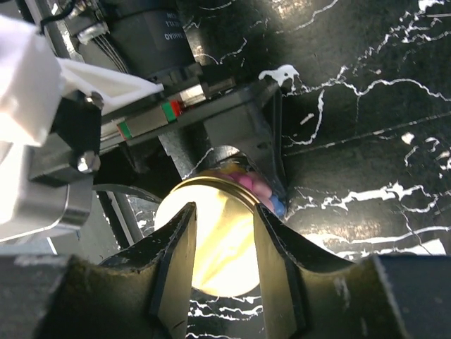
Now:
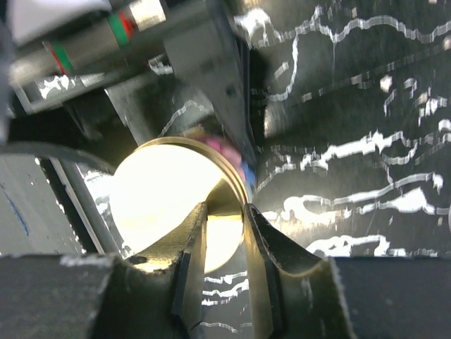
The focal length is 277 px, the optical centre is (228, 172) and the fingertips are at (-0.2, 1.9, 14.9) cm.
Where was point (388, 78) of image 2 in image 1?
[410, 135]
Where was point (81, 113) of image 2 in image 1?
[133, 151]
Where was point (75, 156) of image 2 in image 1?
[127, 189]
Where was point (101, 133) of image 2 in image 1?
[149, 167]
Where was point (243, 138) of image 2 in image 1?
[273, 177]
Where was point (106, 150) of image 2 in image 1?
[153, 183]
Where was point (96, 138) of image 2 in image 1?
[144, 171]
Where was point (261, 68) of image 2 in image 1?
[289, 116]
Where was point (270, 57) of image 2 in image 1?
[297, 106]
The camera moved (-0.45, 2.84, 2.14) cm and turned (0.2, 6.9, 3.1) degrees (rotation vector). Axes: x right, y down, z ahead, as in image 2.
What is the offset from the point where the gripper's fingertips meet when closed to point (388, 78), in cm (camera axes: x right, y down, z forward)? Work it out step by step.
Same point in image 1: (410, 135)
Lens distortion: small
With the camera's turn undone = (410, 135) rotated by (-0.2, -6.9, -3.1) degrees = (363, 130)
Disparity in y = 130 - 78 = 52 px
Pixels from centre = 130 - 172 = -42 px
Depth = (focal length * move down - pixels from centre * move ahead) / disparity = (277 * 2.84 - (-42) * 2.14) / 52 = (786.68 - (-89.88)) / 52 = 876.56 / 52 = 16.9 cm
Right of the camera: about 9.9 cm
Down from the camera: about -5.8 cm
Offset = (right, down, depth) - fingertips = (9.9, -5.8, 16.9) - (-0.2, 1.9, 14.9) = (10.1, -7.7, 2.0) cm
Would the fingertips close on that exact spot? no
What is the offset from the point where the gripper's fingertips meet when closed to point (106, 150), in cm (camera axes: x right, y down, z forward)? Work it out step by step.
Same point in image 1: (153, 183)
Lens distortion: small
With the camera's turn undone = (153, 183) rotated by (-0.2, -6.9, -3.1) degrees = (117, 190)
Disparity in y = 190 - 150 = 40 px
Pixels from centre = 190 - 172 = 18 px
Depth = (focal length * move down - pixels from centre * move ahead) / disparity = (277 * 2.84 - 18 * 2.14) / 40 = (786.68 - 38.52) / 40 = 748.16 / 40 = 18.7 cm
Right of the camera = (x - centre x) * depth / focal length = (106 - 228) * 18.7 / 277 = -8.2 cm
Down from the camera = (y - centre y) * depth / focal length = (150 - 172) * 18.7 / 277 = -1.5 cm
Offset = (right, down, depth) - fingertips = (-8.2, -1.5, 18.7) - (-0.2, 1.9, 14.9) = (-8.0, -3.4, 3.8) cm
Would the fingertips close on that exact spot? no
